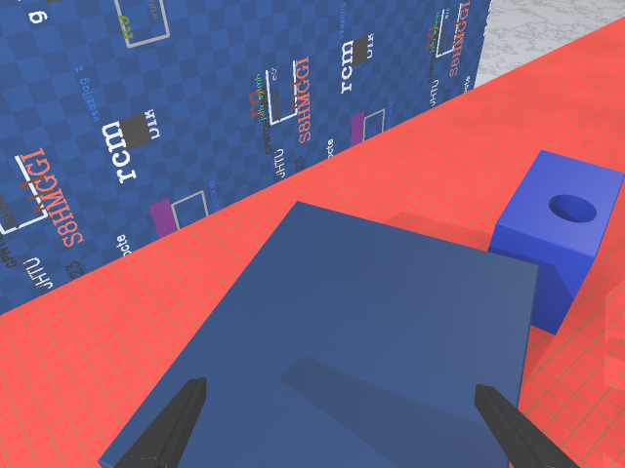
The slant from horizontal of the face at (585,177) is 0°.
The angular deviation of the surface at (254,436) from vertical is 90°.
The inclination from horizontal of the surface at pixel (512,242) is 90°.
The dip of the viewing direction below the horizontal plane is 42°.
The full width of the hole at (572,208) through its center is 0.8 in.
